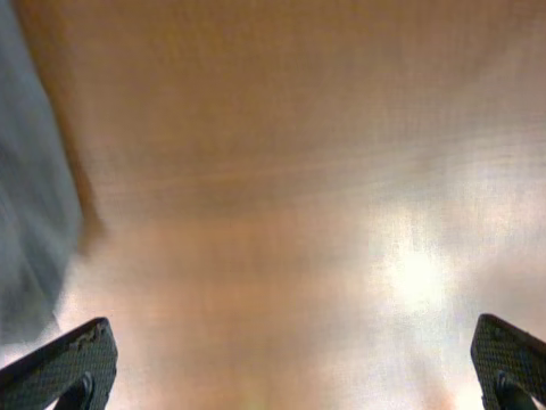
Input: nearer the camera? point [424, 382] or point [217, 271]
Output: Point [217, 271].
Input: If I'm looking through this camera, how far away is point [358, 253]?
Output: 24.9 cm.
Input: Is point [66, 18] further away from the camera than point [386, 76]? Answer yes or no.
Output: No.
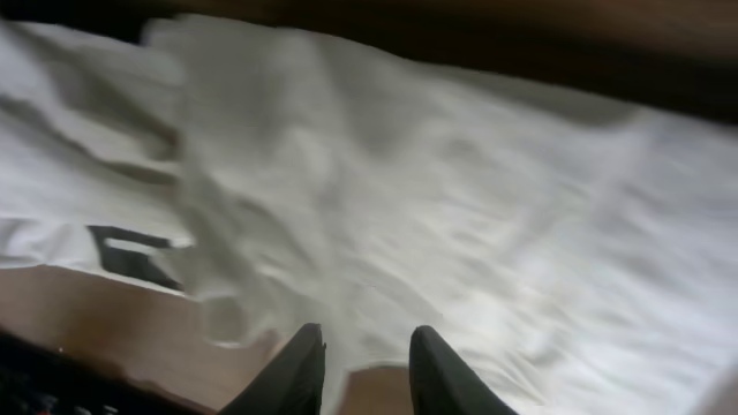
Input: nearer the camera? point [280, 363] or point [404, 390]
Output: Point [280, 363].
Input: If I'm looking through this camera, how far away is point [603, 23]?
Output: 12.1 cm.
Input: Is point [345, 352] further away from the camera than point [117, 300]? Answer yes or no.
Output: No.
